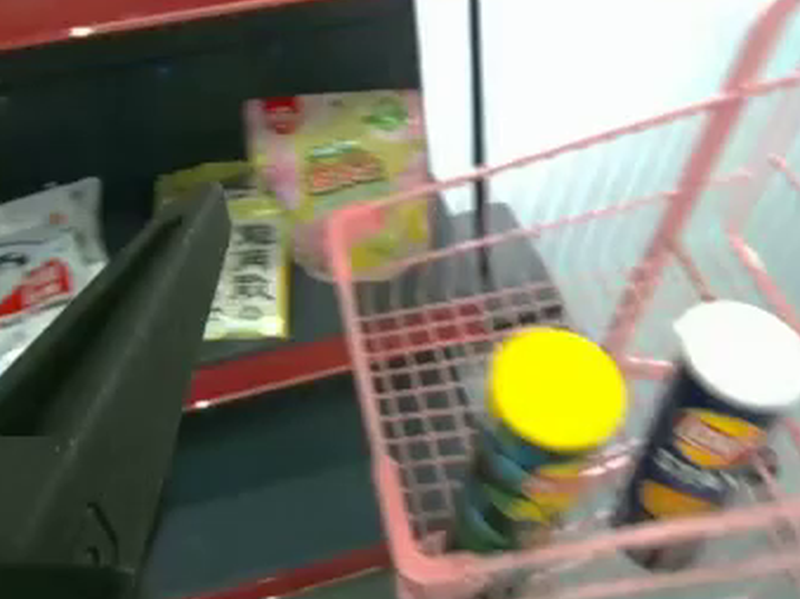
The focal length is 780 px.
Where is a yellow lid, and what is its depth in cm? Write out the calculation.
Pixel: (555, 390)
Opposite edges: (489, 390), (626, 390)
Apparent size = 626 − 489 = 137 px
True size ≈ 7.0 cm
Depth = focal length × true size / apparent size = 780 × 7.0 / 137 = 39.9 cm
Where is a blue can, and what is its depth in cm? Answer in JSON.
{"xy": [739, 380], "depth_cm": 40.0}
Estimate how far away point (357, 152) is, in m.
0.731
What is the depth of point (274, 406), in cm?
113.3
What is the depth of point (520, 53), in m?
2.006
